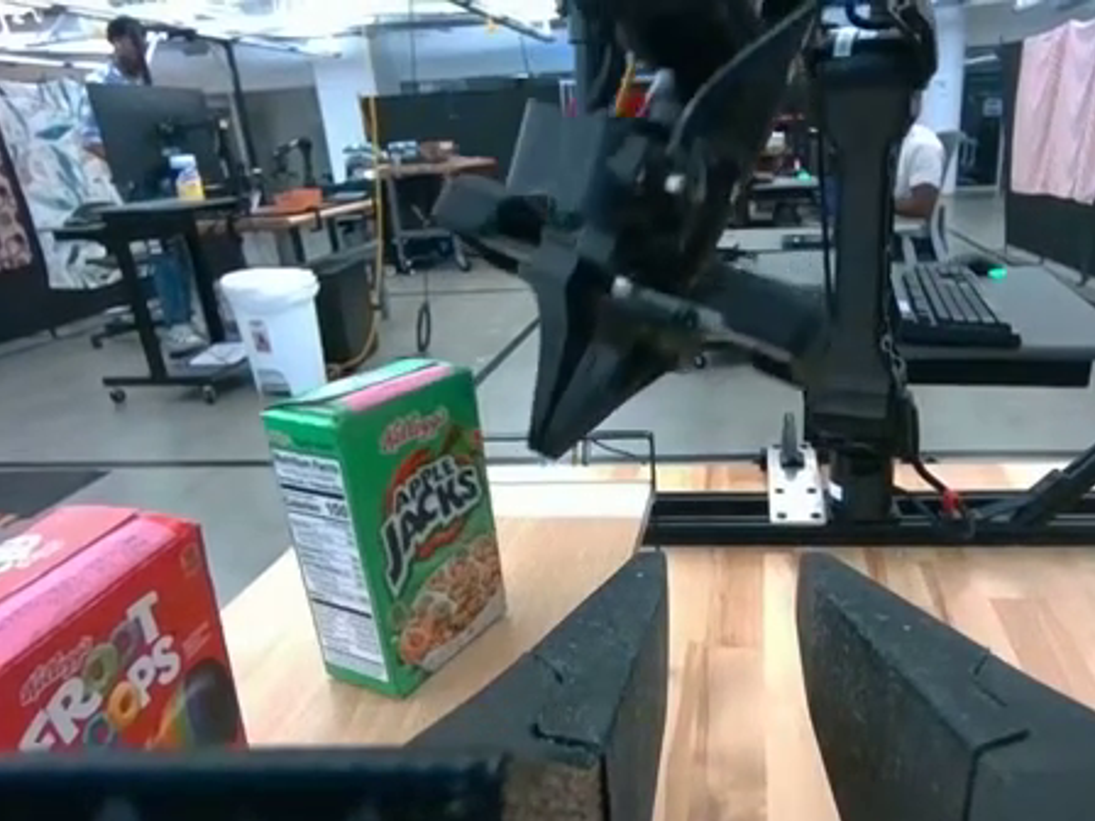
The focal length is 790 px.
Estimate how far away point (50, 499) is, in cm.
291.6
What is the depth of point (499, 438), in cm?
333.4
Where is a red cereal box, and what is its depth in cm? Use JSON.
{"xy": [50, 651], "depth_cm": 15.8}
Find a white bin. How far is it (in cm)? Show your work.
Position in the image: (272, 294)
Edge pixels: (242, 334), (319, 328)
Size in pixels = sqrt((319 - 242)^2 + (334 - 328)^2) = 77 px
Actual size: about 36.2 cm
Depth = focal length * actual size / size in pixels = 790 * 36.2 / 77 = 371.4 cm
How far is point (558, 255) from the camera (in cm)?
33.2
